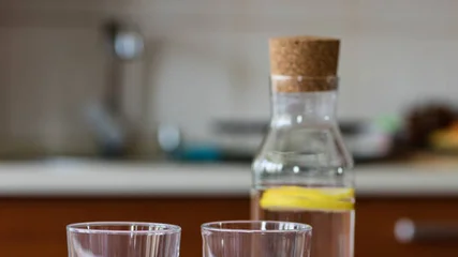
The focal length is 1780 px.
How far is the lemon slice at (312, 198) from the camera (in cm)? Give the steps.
Edge pixels: (260, 197), (354, 200)
Physical size ≈ 8.4 cm
Size in the image = √((354 - 260)² + (200 - 197)²) = 94 px
Distance = focal length × physical size / size in the image = 1780 × 8.4 / 94 = 159.1 cm
